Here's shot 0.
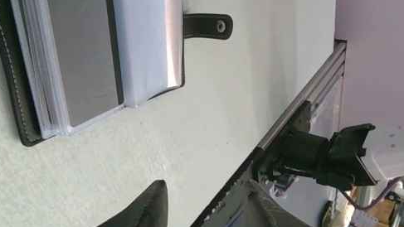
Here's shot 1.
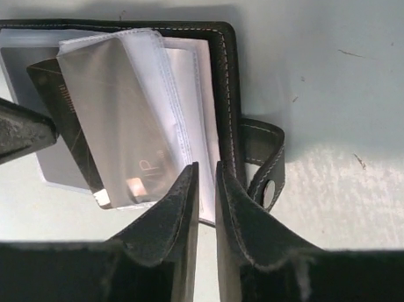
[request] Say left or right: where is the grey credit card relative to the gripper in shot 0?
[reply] Left
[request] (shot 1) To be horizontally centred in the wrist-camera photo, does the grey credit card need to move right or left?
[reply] Right
